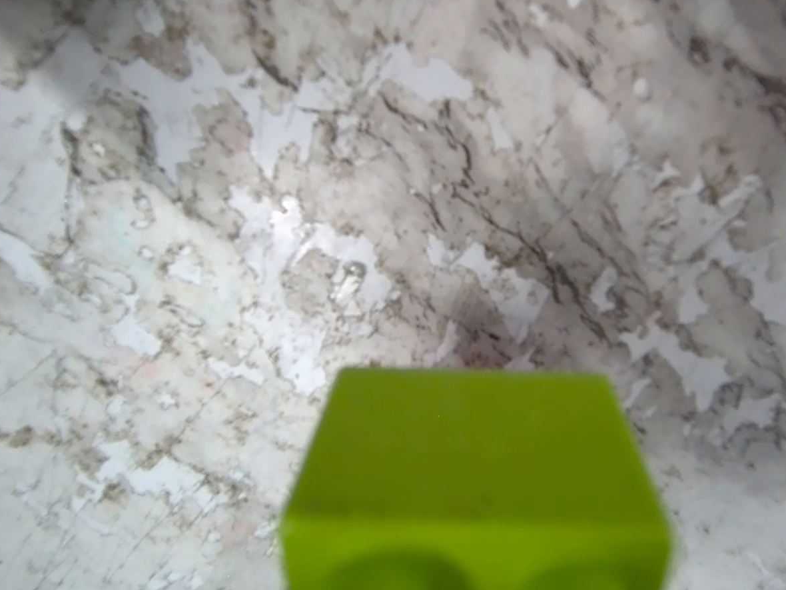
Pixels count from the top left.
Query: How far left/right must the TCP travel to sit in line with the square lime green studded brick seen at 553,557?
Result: From here, 0.4 in to the right.
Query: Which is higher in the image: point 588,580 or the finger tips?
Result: In the image, the finger tips appear higher than point 588,580.
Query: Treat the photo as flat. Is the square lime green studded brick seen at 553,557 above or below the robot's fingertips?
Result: In the photo, the square lime green studded brick seen at 553,557 is below the robot's fingertips.
